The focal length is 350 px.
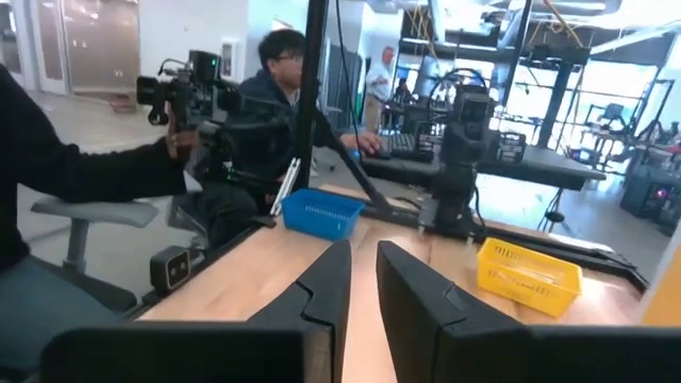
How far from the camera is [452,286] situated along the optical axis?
7.4 centimetres

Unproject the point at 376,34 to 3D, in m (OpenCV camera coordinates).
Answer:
(0.399, -1.643, 3.564)

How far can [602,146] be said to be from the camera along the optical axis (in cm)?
384.9

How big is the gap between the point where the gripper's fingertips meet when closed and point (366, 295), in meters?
0.436

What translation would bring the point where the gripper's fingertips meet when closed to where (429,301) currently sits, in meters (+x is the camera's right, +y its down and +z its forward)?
(0.007, 0.002, -0.043)

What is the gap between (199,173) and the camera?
974 mm

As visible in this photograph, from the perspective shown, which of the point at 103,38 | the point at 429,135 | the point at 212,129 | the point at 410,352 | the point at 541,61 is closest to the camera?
the point at 410,352

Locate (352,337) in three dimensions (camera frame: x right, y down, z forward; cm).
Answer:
(1.9, 18.1, 43.2)

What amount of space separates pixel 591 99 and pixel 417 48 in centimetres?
201.9

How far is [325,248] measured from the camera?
0.645m

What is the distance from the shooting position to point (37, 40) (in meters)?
3.800

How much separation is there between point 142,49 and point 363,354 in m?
4.814

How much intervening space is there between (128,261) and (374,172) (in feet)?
3.853

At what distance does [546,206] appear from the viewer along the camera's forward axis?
1.349 meters

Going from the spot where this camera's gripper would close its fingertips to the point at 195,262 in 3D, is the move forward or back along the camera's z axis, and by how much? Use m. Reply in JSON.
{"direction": "forward", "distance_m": 0.412}

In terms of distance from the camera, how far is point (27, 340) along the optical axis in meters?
0.561

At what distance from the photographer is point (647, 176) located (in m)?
3.822

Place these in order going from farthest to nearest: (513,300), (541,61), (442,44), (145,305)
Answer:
(442,44) → (541,61) → (513,300) → (145,305)

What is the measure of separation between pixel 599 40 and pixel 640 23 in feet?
1.127

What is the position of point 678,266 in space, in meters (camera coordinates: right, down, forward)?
(0.381, 0.082, 0.384)

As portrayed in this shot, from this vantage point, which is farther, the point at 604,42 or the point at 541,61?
the point at 604,42

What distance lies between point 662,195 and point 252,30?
489.8 centimetres

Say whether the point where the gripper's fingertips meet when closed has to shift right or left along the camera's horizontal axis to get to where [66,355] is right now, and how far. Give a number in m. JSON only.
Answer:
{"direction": "left", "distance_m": 0.038}

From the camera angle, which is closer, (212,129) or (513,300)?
(513,300)

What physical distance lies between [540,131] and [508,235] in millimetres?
875

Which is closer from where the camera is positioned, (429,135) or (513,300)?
(513,300)

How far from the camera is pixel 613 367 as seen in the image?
3.5 cm
